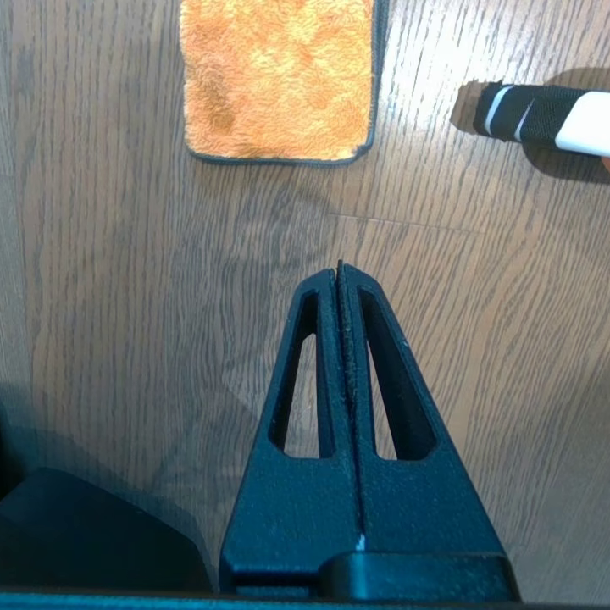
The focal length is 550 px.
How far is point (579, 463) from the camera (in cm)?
50.9
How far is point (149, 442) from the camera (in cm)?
52.1
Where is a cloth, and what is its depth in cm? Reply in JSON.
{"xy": [280, 78], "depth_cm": 39.1}
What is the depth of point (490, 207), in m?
0.426
